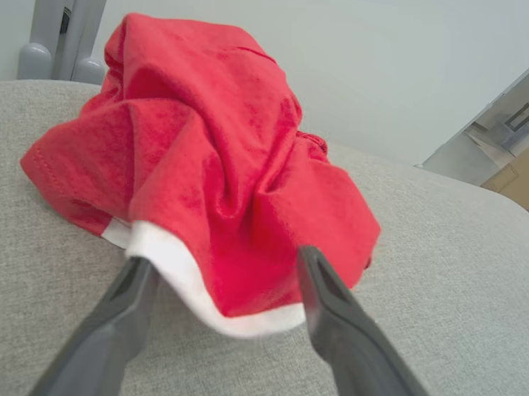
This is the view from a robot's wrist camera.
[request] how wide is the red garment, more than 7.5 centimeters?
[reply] yes
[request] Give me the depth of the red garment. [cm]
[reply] 11.4 centimeters, roughly.
